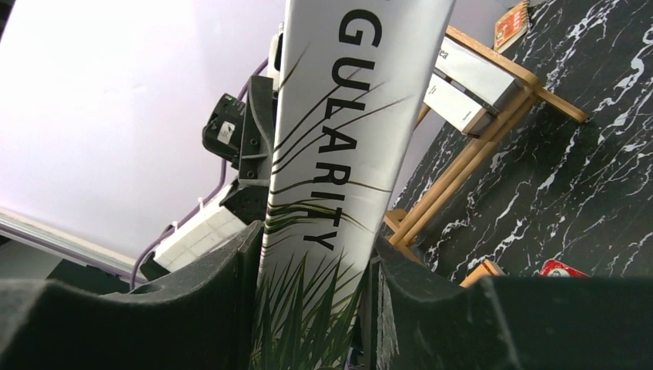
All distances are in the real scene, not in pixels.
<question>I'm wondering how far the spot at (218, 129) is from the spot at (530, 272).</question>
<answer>428 millimetres</answer>
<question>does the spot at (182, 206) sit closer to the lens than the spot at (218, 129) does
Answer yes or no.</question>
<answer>no</answer>
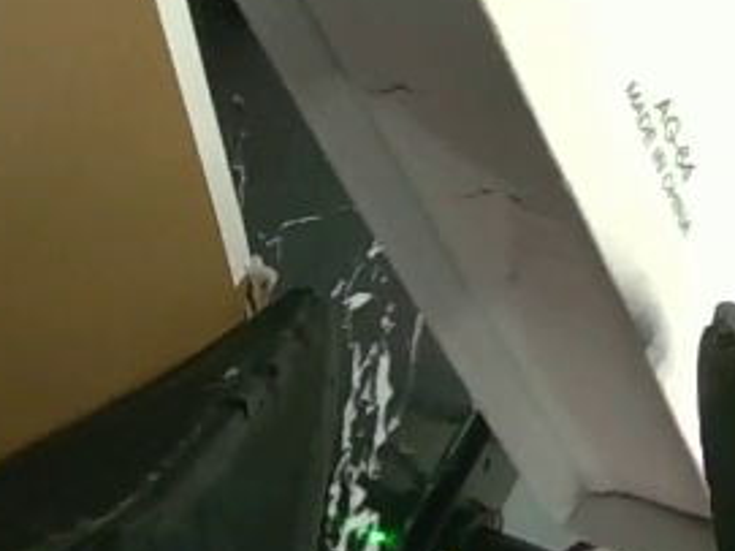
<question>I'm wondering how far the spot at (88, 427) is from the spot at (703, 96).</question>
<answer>91 millimetres</answer>
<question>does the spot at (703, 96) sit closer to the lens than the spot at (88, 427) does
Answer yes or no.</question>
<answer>no</answer>
